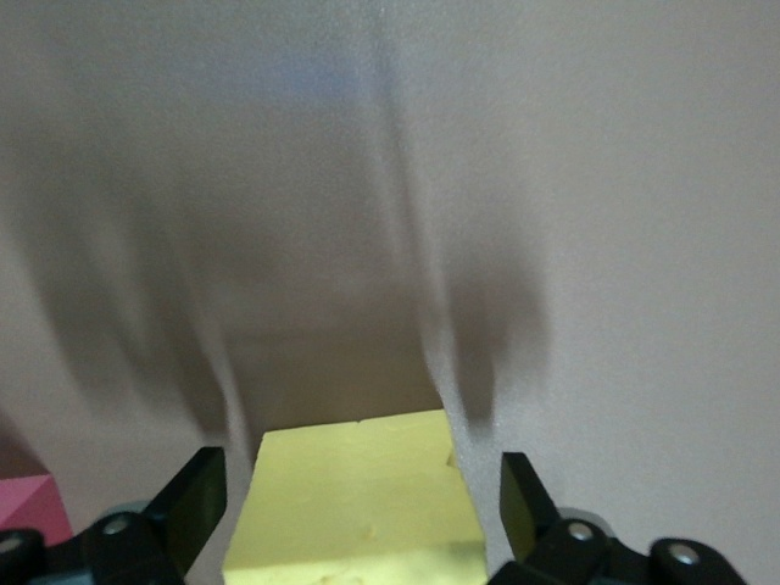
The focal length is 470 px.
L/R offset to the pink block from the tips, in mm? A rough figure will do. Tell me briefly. The left/right gap between the gripper fingers and the pink block measures 108 millimetres left.
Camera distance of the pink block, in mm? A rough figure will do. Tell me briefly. The pink block has a depth from the camera of 154 millimetres.
